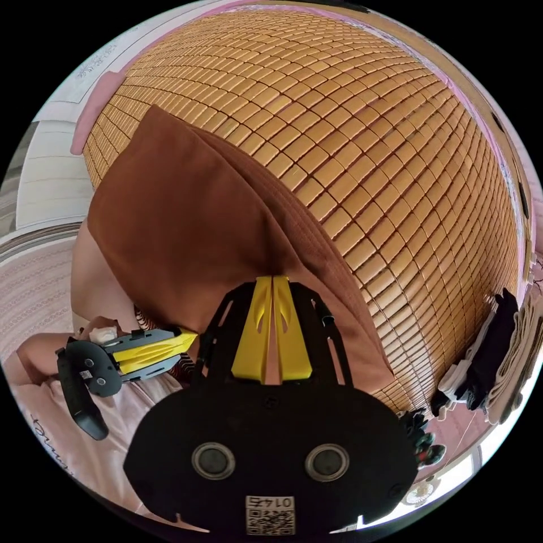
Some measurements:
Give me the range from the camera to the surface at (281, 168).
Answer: 165 mm
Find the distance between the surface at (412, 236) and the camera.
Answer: 166 mm
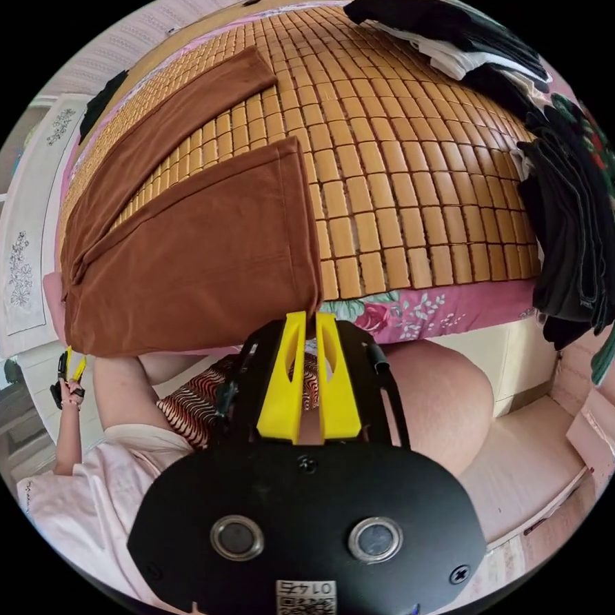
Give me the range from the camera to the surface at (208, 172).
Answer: 169 mm
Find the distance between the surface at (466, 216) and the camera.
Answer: 138 mm
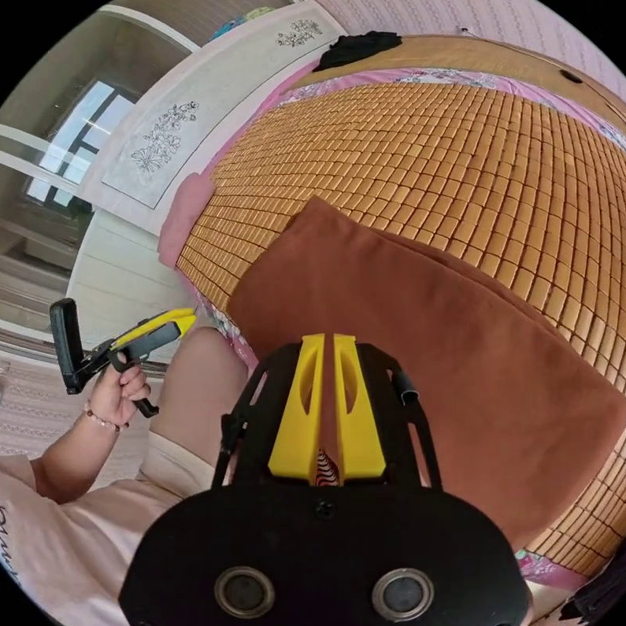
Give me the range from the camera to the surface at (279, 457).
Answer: 59 mm
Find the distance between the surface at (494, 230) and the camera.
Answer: 211 mm
